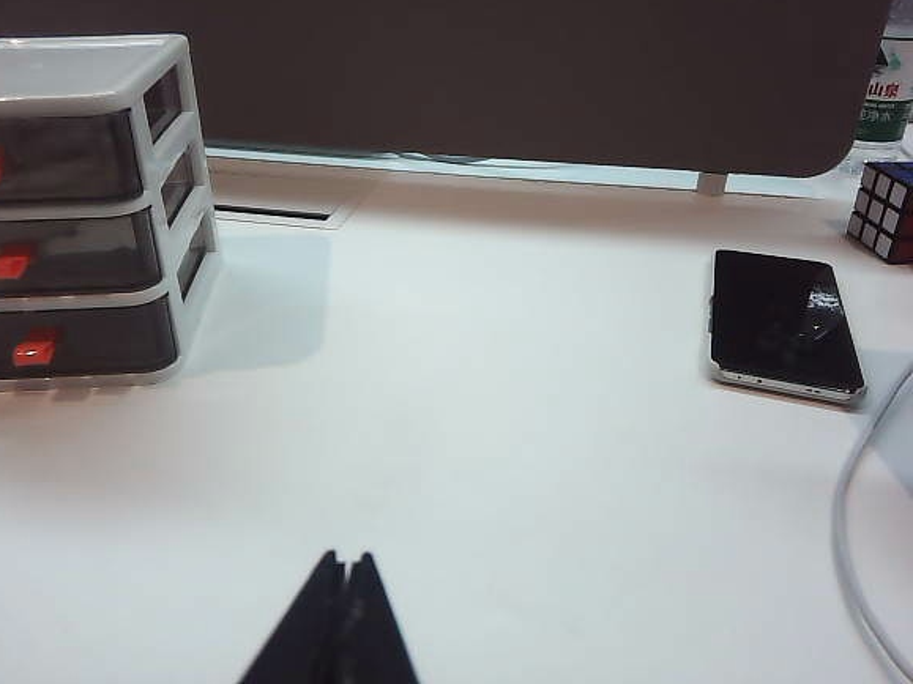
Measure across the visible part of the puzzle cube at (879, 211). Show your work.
Physical size ~ 6.9 cm
Opposite edges: (879, 161), (879, 257)
Size in pixels = 257 - 161 = 96 px
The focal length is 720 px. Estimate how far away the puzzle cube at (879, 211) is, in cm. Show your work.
Depth = focal length * physical size / size in pixels = 720 * 6.9 / 96 = 51.8 cm
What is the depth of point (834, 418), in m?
0.361
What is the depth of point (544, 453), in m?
0.341
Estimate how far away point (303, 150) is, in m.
0.738
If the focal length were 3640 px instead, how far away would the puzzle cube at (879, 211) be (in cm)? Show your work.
Depth = focal length * physical size / size in pixels = 3640 * 6.9 / 96 = 261.6 cm
